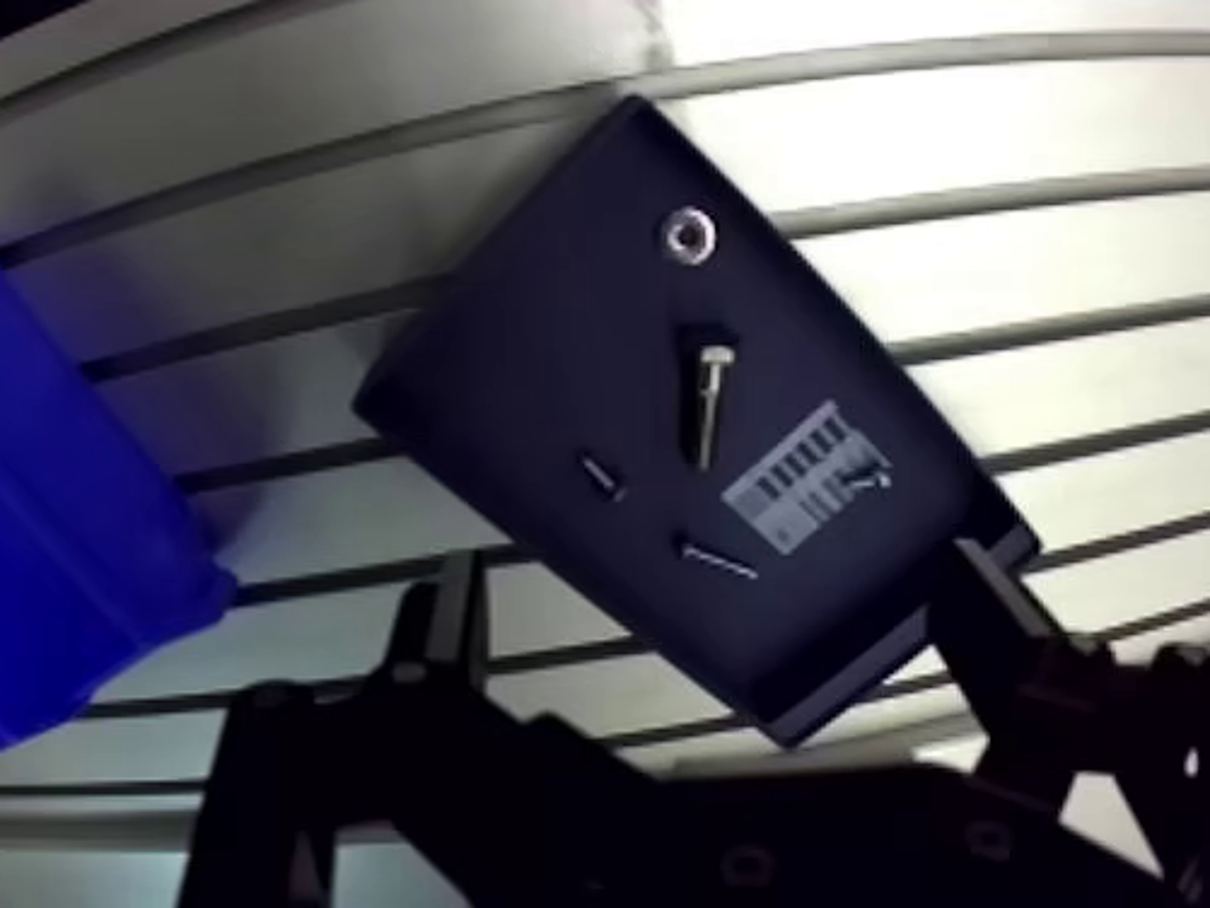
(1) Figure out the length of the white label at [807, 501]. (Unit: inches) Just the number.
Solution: 2
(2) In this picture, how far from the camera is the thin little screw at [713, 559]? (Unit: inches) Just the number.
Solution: 13
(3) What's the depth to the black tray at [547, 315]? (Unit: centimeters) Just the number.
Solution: 29
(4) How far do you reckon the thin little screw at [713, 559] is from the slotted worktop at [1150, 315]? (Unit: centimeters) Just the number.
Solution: 19
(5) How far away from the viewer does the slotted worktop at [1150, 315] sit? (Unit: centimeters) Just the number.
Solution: 29
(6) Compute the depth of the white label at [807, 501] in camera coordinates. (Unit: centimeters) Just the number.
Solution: 31
